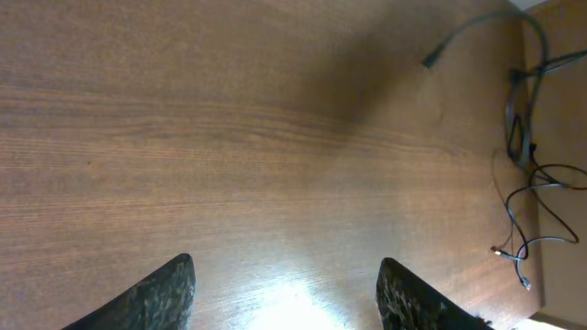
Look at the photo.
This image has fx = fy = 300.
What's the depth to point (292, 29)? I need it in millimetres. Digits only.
380

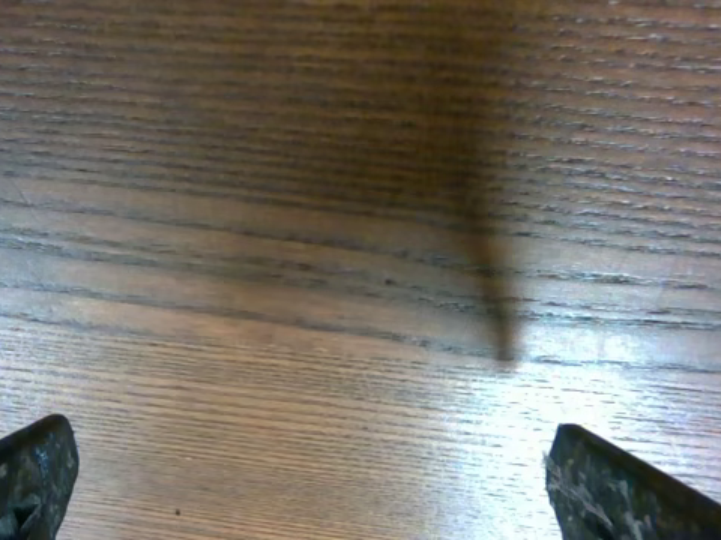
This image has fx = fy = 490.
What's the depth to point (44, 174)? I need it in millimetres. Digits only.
99

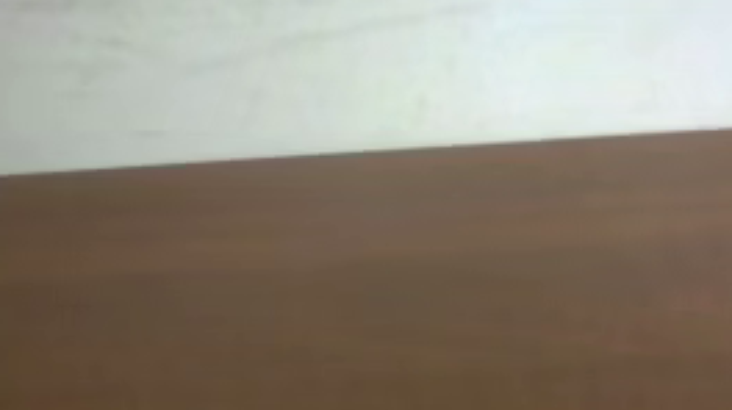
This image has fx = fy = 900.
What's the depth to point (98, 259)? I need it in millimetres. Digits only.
499

